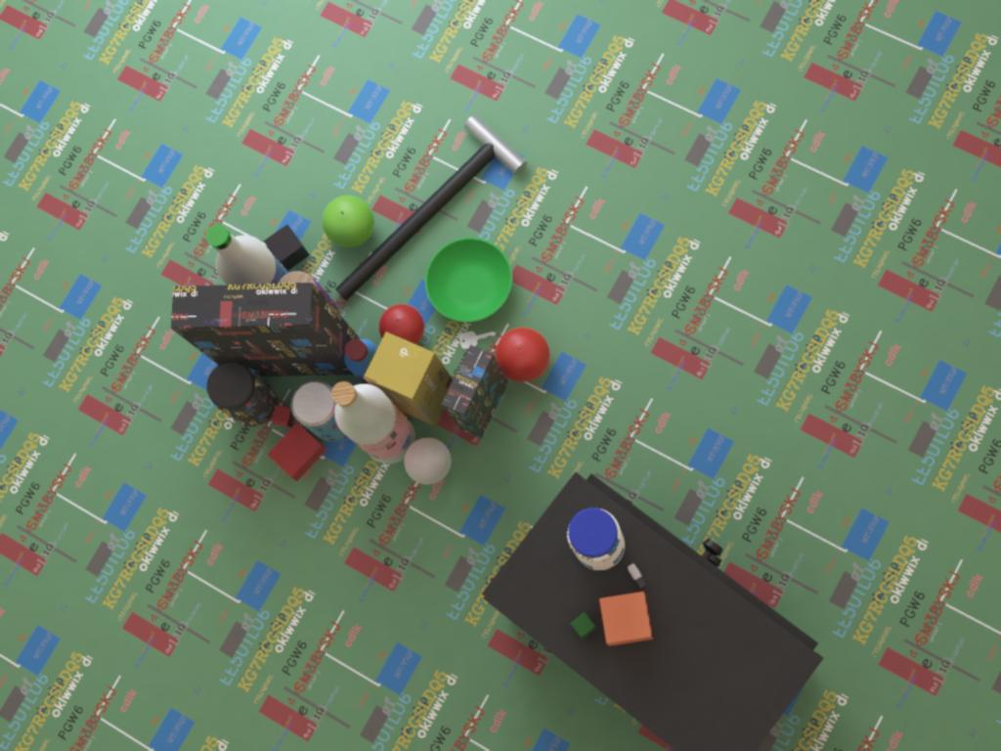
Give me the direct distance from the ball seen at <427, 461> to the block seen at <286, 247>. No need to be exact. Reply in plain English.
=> Roughly 40 centimeters.
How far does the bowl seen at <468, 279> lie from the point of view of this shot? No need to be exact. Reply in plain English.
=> It's roughly 225 centimeters from the lens.
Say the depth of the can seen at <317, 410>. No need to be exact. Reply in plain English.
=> That's 211 centimeters.
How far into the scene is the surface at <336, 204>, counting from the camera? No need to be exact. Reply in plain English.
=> Close to 223 centimeters.
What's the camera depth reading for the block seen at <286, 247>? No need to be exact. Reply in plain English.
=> Roughly 225 centimeters from the viewpoint.
